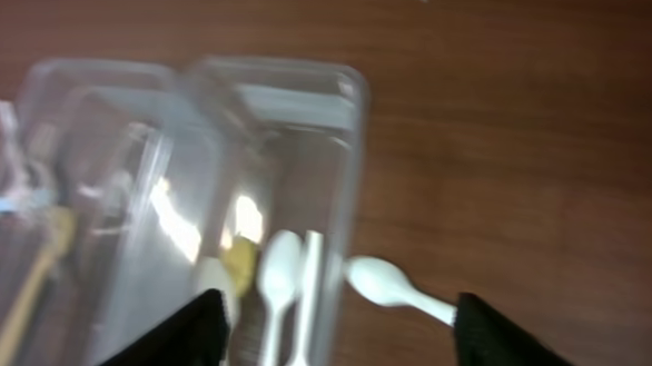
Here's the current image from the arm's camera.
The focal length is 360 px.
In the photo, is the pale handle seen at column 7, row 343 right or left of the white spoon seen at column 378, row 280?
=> left
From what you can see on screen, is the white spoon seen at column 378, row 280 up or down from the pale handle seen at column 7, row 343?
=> up
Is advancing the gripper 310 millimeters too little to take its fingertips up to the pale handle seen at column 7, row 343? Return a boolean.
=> false
